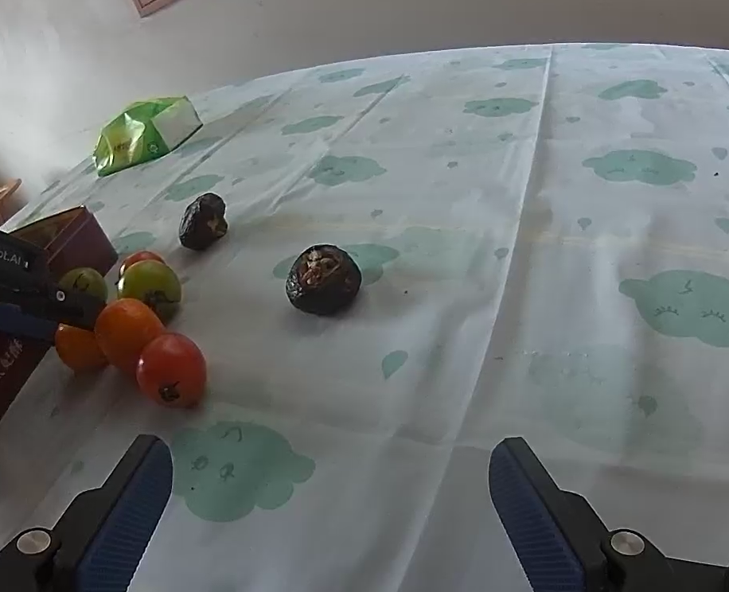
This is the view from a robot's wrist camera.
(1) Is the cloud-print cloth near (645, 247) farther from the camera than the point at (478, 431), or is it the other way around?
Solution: the cloud-print cloth near (645, 247)
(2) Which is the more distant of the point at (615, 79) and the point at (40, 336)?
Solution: the point at (615, 79)
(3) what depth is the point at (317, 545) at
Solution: 5.6 inches
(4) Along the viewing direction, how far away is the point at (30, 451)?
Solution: 8.2 inches
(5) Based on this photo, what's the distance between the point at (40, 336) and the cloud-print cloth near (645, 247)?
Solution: 12.8 inches
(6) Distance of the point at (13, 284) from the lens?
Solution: 6.8 inches
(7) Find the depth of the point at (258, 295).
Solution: 10.2 inches
